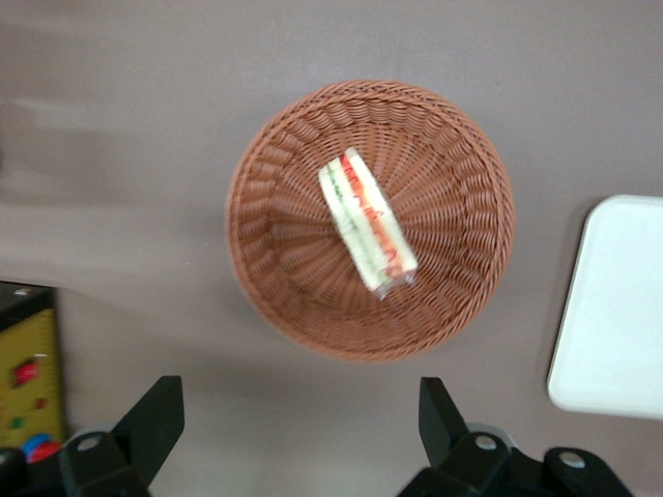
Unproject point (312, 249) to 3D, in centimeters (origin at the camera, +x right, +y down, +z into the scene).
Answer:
(-2.5, -0.6, 46.3)

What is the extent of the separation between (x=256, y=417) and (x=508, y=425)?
1.089 ft

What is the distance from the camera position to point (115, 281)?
19.65 inches

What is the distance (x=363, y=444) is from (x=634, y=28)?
56.4cm

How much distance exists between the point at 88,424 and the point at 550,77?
2.361 feet

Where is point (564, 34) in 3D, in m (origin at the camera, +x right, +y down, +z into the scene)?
(0.232, -0.221, 0.402)

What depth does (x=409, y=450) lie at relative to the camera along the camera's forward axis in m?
0.539

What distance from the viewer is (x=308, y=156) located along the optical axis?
0.435m

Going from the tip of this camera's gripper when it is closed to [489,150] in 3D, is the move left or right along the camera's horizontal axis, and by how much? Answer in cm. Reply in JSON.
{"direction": "right", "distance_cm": 15.9}

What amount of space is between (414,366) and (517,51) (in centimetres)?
37.2

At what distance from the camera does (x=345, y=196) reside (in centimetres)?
38.7

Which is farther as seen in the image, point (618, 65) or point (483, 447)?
point (618, 65)

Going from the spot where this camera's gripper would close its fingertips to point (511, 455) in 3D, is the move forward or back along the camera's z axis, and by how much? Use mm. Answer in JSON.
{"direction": "back", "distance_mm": 63}

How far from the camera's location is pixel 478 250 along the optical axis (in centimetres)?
42.8

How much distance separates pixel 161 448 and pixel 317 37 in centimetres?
40.8

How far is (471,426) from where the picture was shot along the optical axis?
52.3 cm

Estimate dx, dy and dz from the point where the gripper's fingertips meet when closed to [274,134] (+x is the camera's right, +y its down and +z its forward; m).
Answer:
(-0.046, -0.168, 0.224)

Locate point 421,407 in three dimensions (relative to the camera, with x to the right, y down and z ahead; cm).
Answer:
(3.1, 5.5, 14.3)

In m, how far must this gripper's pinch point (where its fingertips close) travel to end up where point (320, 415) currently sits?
0.403

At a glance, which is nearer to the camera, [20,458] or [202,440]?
[20,458]

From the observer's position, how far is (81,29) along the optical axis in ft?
1.401

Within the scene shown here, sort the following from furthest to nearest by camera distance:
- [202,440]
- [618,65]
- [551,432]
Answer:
[202,440]
[551,432]
[618,65]

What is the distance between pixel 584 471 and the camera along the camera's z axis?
0.091 meters

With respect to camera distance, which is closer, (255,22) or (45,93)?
(255,22)

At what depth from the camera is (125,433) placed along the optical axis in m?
0.112

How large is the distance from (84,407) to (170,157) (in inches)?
14.56

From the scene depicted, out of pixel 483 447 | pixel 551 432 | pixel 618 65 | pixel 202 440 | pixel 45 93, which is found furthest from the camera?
pixel 202 440
